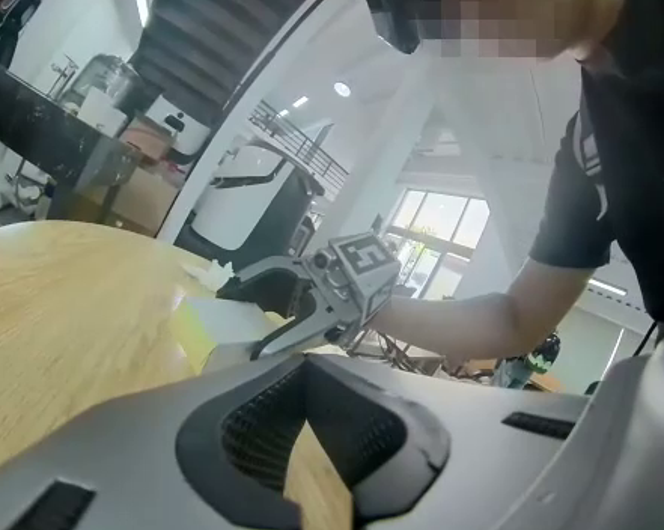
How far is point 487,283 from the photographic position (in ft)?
16.411

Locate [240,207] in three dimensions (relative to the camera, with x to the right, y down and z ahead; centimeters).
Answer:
(-60.8, -37.9, 139.7)

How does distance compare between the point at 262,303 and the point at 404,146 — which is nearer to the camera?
the point at 262,303

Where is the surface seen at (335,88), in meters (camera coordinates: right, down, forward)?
(0.182, -4.829, 5.159)

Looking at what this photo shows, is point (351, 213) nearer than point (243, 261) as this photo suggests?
Yes

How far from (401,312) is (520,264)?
5.978 meters

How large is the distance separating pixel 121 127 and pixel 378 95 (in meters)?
5.905

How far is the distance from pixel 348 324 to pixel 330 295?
3.7 cm

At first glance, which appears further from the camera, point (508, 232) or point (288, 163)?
point (508, 232)

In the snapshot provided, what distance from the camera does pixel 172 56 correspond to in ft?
4.756

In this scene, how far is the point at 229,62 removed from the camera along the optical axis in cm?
162.6

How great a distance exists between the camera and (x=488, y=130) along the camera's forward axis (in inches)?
78.13

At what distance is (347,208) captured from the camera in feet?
4.563

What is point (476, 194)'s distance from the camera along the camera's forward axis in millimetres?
5704

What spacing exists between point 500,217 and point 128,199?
169.69 inches

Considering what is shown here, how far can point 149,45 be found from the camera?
50.05 inches

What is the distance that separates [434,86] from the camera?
141.1cm
